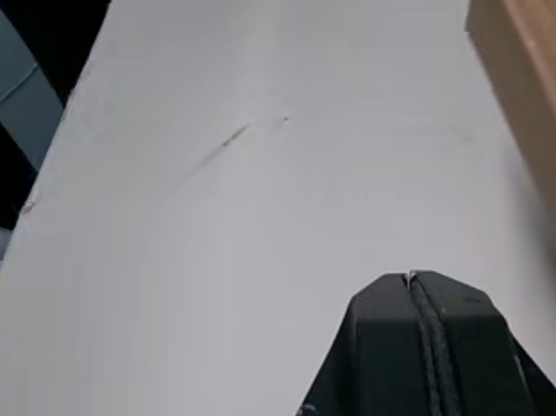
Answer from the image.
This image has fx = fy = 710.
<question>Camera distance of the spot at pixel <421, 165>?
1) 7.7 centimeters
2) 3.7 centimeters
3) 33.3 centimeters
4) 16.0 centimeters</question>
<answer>4</answer>
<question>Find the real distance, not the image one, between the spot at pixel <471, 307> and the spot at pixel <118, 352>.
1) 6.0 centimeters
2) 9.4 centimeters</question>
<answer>2</answer>
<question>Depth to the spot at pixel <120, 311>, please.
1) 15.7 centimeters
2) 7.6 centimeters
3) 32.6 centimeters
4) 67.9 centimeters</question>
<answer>1</answer>
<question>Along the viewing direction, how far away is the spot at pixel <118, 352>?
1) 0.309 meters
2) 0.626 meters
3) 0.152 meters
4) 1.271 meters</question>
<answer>3</answer>
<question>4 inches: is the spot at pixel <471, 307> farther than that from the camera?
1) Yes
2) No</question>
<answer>2</answer>
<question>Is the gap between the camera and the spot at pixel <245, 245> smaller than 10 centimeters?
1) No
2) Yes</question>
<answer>1</answer>
